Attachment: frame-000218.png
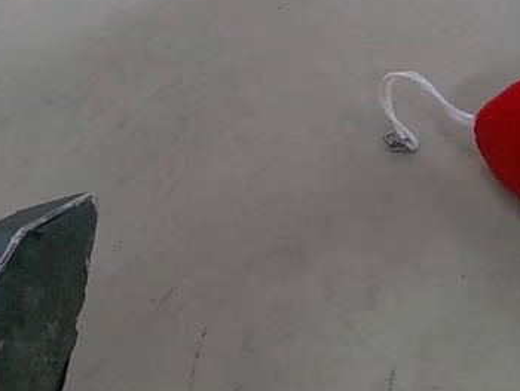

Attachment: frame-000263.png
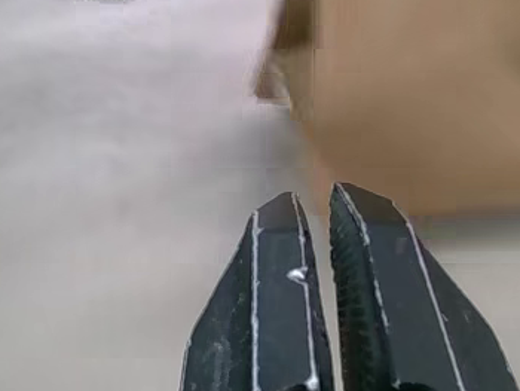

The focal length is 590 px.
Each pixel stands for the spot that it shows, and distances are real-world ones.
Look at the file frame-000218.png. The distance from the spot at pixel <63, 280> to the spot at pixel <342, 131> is 118 millimetres.
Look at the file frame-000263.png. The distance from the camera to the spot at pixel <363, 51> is 142 millimetres.
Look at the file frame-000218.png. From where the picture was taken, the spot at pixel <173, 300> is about 160 millimetres away.
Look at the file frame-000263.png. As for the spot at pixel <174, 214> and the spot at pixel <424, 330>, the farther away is the spot at pixel <174, 214>.
